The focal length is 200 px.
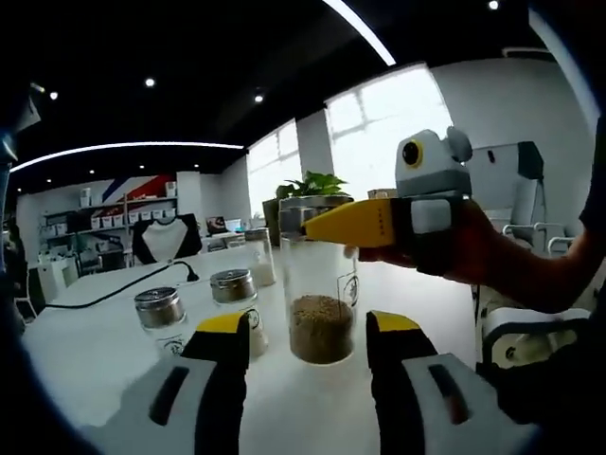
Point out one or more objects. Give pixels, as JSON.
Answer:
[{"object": "white table", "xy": [104, 351]}]

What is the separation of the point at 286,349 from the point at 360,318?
0.329ft

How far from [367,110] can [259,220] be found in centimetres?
201.1

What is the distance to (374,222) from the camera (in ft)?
0.335

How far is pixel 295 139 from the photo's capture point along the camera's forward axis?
3.230 meters

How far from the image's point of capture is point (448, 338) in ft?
0.452

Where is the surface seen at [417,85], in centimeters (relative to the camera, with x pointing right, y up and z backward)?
(133.8, 174.8, -174.1)

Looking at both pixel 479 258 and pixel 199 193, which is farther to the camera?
pixel 199 193

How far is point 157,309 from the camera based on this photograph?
107mm

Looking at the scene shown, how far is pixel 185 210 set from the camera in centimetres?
427.9

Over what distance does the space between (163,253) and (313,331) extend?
1.160 m

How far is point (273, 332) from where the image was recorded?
0.713 ft

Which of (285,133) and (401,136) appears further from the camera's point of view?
(285,133)

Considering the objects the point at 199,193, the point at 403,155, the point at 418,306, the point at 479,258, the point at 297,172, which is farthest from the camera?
the point at 199,193

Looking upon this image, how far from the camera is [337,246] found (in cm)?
11.8

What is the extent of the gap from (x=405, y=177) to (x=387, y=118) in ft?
8.265

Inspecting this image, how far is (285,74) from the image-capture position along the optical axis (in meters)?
2.196

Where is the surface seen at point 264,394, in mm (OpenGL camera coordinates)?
(-35, -133, -112)
